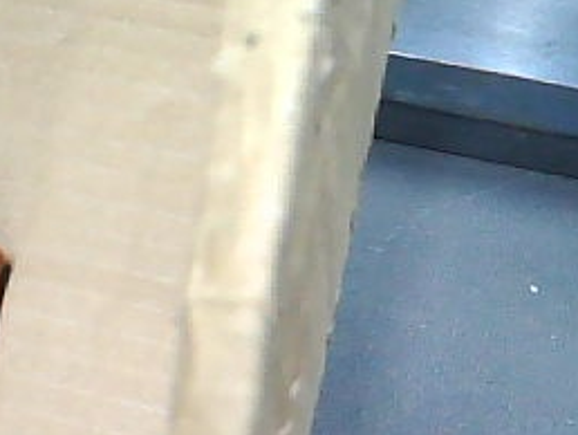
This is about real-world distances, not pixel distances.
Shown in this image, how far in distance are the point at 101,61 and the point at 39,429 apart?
100mm

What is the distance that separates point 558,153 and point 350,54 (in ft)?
2.07

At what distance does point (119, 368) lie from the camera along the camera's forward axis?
0.898 ft

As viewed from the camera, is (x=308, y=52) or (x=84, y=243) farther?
(x=84, y=243)

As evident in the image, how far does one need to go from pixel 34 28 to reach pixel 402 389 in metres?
0.40

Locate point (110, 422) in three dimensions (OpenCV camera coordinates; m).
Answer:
(-0.044, 0.051, 0.269)

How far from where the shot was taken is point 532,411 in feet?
2.11

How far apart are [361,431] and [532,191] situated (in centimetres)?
20.9

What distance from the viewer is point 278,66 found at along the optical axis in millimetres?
101

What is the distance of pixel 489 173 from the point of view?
73.8 centimetres

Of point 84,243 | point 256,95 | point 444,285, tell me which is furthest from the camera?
point 444,285

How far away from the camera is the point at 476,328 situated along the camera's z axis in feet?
2.20

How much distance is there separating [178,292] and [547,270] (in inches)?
17.99

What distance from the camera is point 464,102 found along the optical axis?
26.96 inches

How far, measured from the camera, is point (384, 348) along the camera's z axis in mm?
655

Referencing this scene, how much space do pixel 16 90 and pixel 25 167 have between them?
0.02m

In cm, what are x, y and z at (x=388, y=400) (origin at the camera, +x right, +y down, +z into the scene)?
(5.7, 10.5, 64.0)

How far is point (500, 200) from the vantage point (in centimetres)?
72.8

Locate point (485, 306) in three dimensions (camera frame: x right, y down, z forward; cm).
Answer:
(11.8, 5.4, 68.0)

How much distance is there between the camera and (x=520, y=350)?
0.67 meters

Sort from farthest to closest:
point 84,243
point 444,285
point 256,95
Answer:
point 444,285
point 84,243
point 256,95

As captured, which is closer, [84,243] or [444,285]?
[84,243]
